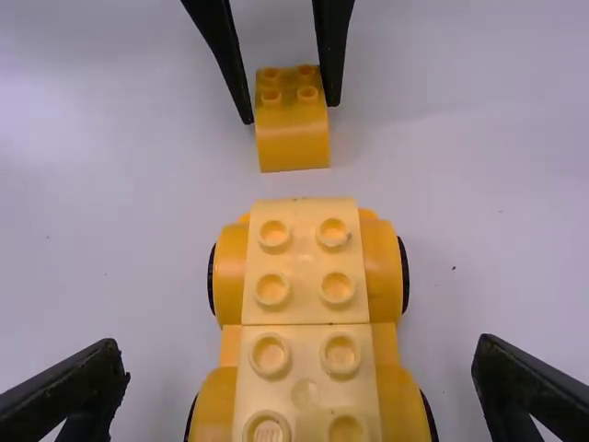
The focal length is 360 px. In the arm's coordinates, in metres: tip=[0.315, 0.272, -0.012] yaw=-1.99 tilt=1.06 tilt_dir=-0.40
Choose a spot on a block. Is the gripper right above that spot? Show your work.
Block: at (291, 108)
Where the gripper would land: (298, 357)
Error right in the image ≈ -0.002 m
Error up in the image ≈ 0.105 m
Image right, in the arm's axes = (cos(yaw), sin(yaw)) = (cos(-1.99), sin(-1.99)) = (-0.407, -0.913)
Image up, in the arm's axes = (-sin(yaw), cos(yaw)) = (0.913, -0.407)
Move = error right * image right + error up * image up = -0.002 * (-0.407, -0.913) + 0.105 * (0.913, -0.407) = (0.097, -0.041) m
Goal = tip + move = (0.315, 0.272) + (0.097, -0.041) = (0.412, 0.231) m
Distance to move = sqrt(0.097^2 + (-0.041)^2) = 0.105 m
Lined up (within 0.02 m)? 0.105 >= 0.02, so no
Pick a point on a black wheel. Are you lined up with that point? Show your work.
Black wheel: at (401, 246)
Where the gripper would land: (298, 357)
Error right in the image ≈ 0.032 m
Error up in the image ≈ 0.033 m
Image right, in the arm's axes = (cos(yaw), sin(yaw)) = (cos(-1.99), sin(-1.99)) = (-0.407, -0.913)
Image up, in the arm's axes = (-sin(yaw), cos(yaw)) = (0.913, -0.407)
Move = error right * image right + error up * image up = 0.032 * (-0.407, -0.913) + 0.033 * (0.913, -0.407) = (0.017, -0.043) m
Goal = tip + move = (0.315, 0.272) + (0.017, -0.043) = (0.332, 0.229) m
Distance to move = sqrt(0.017^2 + (-0.043)^2) = 0.046 m
Lined up (within 0.02 m)? 0.046 >= 0.02, so no
